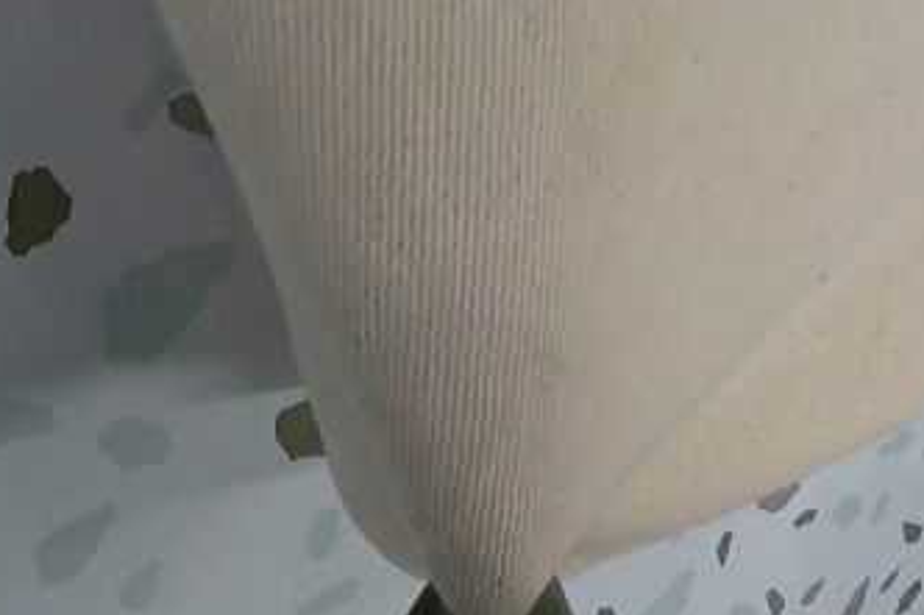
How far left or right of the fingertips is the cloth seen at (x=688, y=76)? 2.1cm to the right
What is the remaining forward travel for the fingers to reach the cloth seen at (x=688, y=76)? 1.7cm
